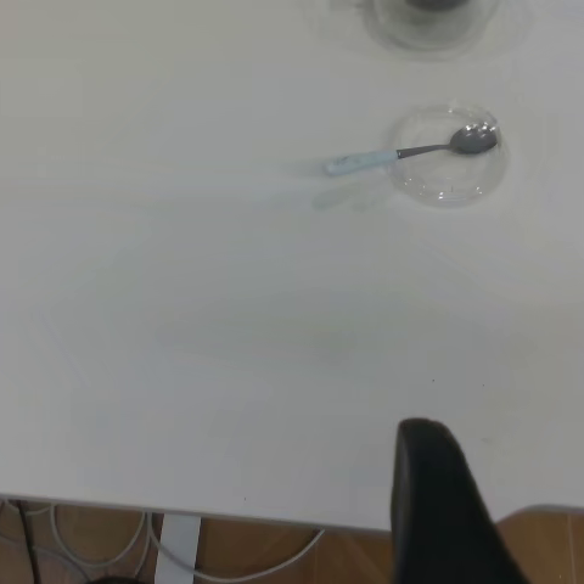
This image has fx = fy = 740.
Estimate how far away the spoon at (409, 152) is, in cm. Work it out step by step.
Physical span ≈ 12.9 cm
Edges: (325, 169), (496, 135)
Span in pixels = √((496 - 325)² + (169 - 135)²) = 174 px
Distance = focal length · physical span / span in pixels = 740 · 12.9 / 174 = 54.9 cm
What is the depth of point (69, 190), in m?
0.555
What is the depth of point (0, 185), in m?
0.559
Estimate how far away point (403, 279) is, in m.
0.514
